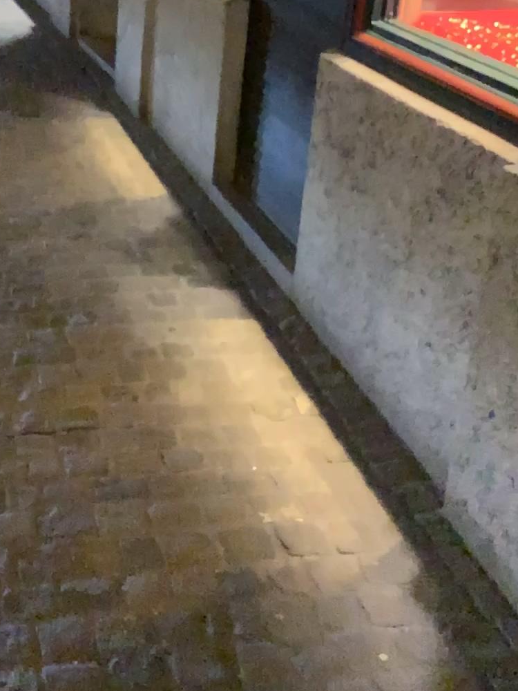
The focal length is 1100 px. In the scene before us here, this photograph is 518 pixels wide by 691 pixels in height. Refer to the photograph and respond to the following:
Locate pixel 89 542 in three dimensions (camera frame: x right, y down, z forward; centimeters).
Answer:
(-34, 39, 220)

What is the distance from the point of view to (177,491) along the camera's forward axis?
2.39 meters

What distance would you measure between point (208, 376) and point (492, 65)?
1.05 m

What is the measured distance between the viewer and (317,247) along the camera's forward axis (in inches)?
122

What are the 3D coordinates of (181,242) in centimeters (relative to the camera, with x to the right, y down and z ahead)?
(-26, -34, 367)

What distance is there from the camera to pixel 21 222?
3681 mm

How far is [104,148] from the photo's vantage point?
14.7 feet

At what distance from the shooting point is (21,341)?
2933 mm

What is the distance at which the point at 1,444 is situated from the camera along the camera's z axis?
2.48 m

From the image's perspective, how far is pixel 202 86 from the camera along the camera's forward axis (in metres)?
4.13

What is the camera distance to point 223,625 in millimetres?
2032

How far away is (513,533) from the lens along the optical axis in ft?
7.01

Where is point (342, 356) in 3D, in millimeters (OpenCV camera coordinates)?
(219, 27, 2946)

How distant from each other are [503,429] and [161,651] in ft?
2.47

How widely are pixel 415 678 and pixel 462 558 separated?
1.17 feet
